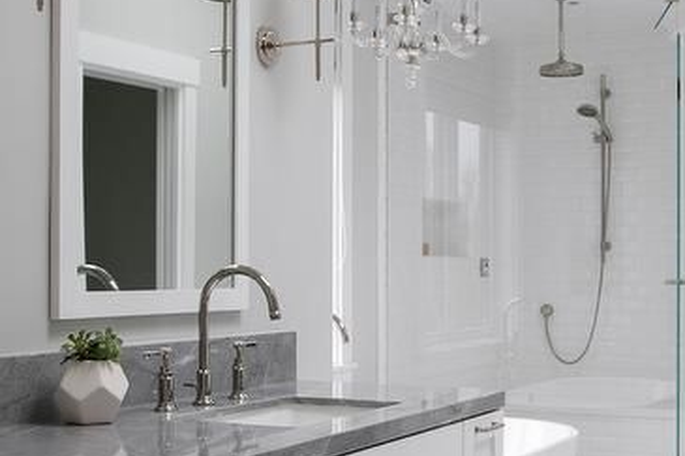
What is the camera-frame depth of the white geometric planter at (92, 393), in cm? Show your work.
Opposite edges: (55, 393), (127, 393)
Actual span across the line of sight ≈ 12.4 cm
Span in the image = 127 − 55 = 72 px
Focal length ≈ 1200 px
Distance from the camera = focal length × actual span / span in the image = 1200 × 12.4 / 72 = 206.7 cm
